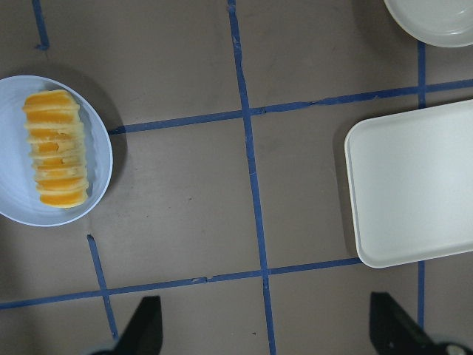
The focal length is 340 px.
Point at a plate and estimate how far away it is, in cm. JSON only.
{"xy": [20, 205], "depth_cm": 47.2}
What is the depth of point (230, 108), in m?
0.453
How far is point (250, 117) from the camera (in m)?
0.457
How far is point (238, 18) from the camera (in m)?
0.426
